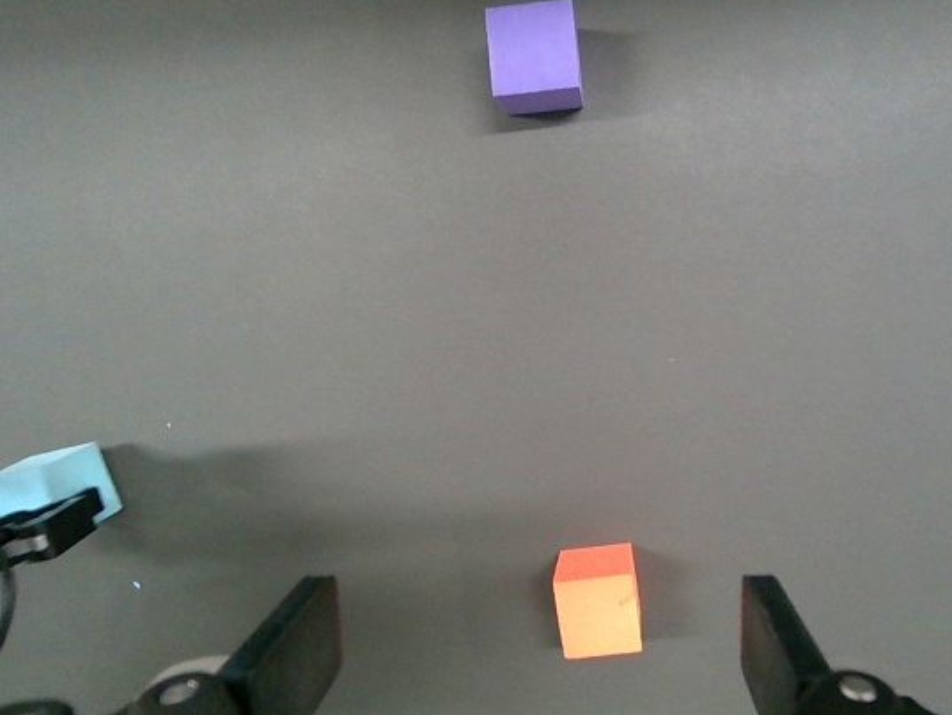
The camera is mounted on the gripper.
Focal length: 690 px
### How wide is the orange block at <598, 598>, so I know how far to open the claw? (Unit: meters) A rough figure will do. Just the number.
0.06

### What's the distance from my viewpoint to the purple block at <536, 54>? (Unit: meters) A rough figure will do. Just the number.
0.47

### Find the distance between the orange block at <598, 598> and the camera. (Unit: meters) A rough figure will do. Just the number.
0.52

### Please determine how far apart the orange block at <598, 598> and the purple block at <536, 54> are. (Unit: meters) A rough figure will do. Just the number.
0.40

